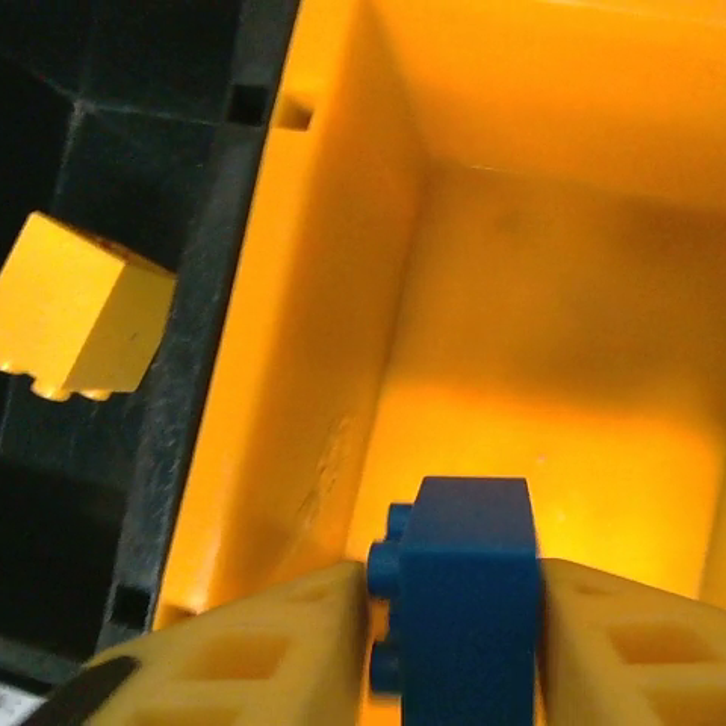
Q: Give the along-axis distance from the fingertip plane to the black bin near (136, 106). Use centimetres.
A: about 13.5 cm
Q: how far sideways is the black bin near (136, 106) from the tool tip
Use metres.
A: left 0.098 m
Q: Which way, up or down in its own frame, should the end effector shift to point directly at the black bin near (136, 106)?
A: up
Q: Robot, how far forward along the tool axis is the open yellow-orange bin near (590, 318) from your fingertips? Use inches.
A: about 3.4 in
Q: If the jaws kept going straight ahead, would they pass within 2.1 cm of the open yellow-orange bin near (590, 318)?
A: no
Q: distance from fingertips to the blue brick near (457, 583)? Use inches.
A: about 0.7 in
